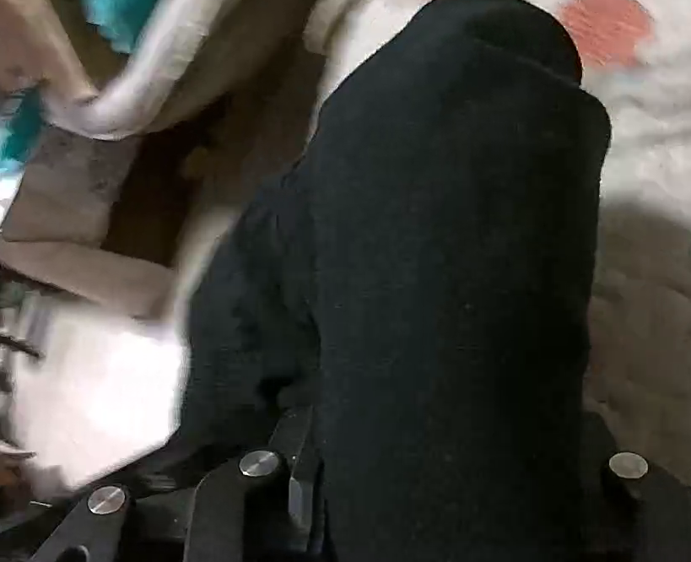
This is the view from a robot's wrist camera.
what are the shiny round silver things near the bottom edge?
they look like metal pins or screw heads on the black gripper parts.
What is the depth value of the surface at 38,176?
95.4 centimeters
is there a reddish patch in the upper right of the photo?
yes, there's a reddish patch on the pale fabric up there.
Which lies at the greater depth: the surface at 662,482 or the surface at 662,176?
the surface at 662,176
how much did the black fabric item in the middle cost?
can't tell from the photo
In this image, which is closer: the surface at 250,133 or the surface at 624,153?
the surface at 624,153
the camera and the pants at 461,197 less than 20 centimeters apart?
yes
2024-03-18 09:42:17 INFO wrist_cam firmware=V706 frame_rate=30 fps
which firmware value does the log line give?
V706
